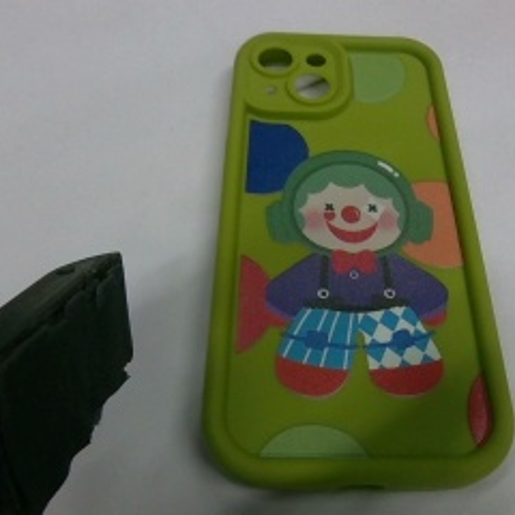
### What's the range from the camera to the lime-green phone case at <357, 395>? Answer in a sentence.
The lime-green phone case at <357, 395> has a depth from the camera of 11.4 centimeters.

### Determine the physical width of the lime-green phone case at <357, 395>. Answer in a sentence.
To fit around the lime-green phone case at <357, 395>, the fingers should spread 7.4 centimeters.

